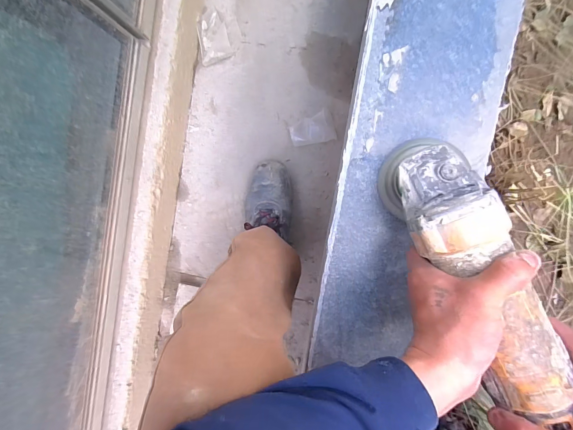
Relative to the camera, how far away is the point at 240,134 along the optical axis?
73.3 centimetres

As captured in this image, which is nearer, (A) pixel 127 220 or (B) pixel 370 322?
(B) pixel 370 322

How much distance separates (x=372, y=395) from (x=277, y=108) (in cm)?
64.4

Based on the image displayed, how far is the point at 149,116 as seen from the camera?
654 millimetres

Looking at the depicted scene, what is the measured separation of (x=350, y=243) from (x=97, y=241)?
1.653 ft

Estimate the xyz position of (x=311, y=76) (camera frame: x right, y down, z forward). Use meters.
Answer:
(0.058, -0.326, 0.702)

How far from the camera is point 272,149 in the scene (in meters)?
0.73

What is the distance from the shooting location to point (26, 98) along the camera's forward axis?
401 mm

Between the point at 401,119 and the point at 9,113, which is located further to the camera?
the point at 9,113

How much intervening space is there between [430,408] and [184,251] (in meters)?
0.67

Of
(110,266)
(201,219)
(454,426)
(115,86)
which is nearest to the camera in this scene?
(454,426)

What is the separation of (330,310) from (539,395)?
0.628 feet

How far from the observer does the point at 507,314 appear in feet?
0.76

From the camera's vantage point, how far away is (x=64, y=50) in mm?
444

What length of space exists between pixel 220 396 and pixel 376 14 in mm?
404

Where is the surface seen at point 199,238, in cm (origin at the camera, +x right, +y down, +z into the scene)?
(-22.5, 6.1, 77.0)

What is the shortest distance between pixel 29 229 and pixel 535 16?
2.515 ft

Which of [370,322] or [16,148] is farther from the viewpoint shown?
[16,148]

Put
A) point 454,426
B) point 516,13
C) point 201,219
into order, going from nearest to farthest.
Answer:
point 516,13, point 454,426, point 201,219

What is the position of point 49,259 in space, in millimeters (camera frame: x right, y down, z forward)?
(-391, 73, 490)

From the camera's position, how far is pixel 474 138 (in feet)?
1.06

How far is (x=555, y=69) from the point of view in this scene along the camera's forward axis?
0.39 m

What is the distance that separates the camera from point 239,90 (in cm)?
72.5
